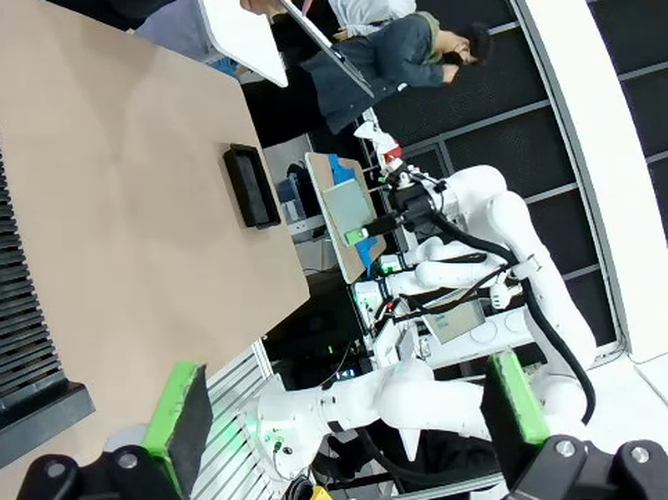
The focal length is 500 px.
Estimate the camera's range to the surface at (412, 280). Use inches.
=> Roughly 85.3 inches
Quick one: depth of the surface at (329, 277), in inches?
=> Roughly 85.0 inches
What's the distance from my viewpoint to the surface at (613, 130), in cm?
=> Roughly 406.3 centimeters
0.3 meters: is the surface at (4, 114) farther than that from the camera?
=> Yep
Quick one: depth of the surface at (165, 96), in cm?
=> Roughly 84.7 centimeters
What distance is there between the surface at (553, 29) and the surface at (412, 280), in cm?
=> Roughly 333.7 centimeters
